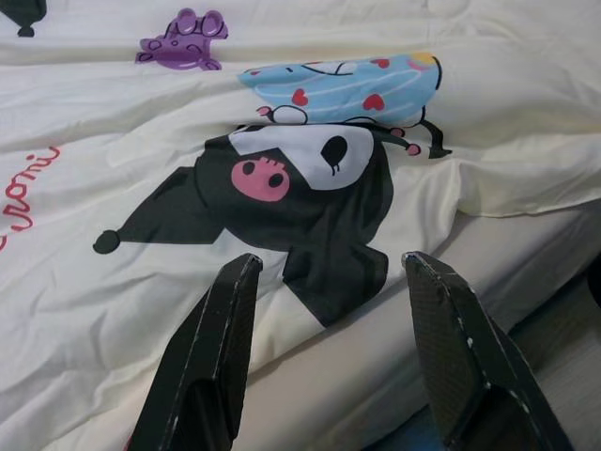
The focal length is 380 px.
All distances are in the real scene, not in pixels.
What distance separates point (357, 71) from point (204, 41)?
18.4cm

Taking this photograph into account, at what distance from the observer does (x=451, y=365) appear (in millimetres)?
77

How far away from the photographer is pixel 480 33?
0.331 metres

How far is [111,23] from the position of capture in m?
0.459

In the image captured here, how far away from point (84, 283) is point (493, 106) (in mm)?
327

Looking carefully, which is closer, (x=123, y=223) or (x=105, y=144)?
(x=123, y=223)

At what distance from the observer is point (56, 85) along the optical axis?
15.99 inches

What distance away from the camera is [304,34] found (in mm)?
385

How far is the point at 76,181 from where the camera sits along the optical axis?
0.312 meters

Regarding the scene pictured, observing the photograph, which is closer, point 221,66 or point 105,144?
point 105,144

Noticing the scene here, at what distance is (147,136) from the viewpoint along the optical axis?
329 mm

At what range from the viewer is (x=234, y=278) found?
8.8 cm

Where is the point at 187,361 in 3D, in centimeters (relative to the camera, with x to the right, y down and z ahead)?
(-2.1, 2.4, 7.0)

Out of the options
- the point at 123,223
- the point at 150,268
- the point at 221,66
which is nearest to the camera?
the point at 150,268

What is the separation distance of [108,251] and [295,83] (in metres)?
0.202

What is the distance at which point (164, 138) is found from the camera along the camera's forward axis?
322 mm

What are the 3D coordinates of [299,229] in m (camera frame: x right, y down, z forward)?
(-0.003, 0.000, 0.259)

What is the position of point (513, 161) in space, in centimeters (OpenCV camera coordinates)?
(15.9, -5.2, 29.1)

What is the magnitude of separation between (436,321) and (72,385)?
21.3 cm

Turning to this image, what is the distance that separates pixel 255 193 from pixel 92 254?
0.387ft

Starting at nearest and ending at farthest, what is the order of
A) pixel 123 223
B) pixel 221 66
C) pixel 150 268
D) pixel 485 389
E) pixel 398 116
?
pixel 485 389 → pixel 150 268 → pixel 123 223 → pixel 398 116 → pixel 221 66

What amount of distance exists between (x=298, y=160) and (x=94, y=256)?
15.5 cm

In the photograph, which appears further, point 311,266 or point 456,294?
point 311,266
